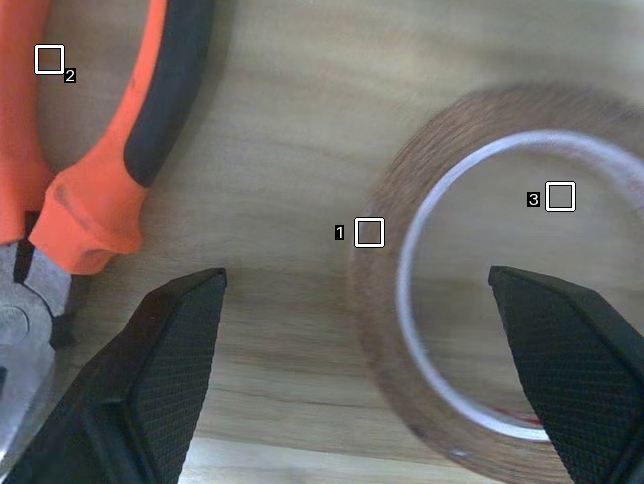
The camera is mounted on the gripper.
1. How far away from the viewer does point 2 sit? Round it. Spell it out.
Ten centimetres
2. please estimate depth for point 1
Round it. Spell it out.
Ten centimetres
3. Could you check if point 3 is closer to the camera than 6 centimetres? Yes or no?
No
